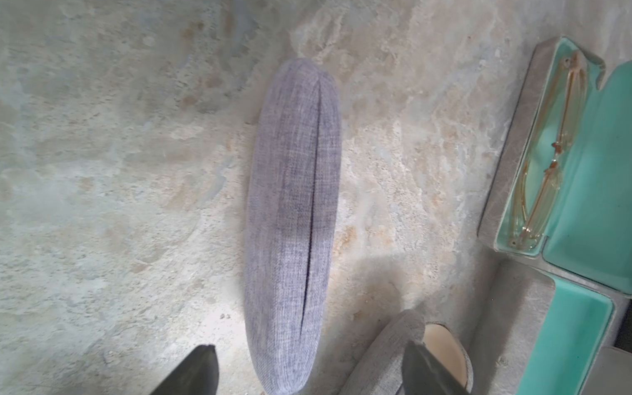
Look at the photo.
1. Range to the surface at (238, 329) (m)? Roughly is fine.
0.18 meters
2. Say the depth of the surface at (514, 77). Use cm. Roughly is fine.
22 centimeters
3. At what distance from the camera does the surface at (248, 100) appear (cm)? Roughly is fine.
16 centimeters
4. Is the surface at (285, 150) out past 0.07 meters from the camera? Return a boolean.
true
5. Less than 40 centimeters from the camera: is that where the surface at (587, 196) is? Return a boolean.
true
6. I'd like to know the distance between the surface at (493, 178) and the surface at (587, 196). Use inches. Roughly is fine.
3 inches
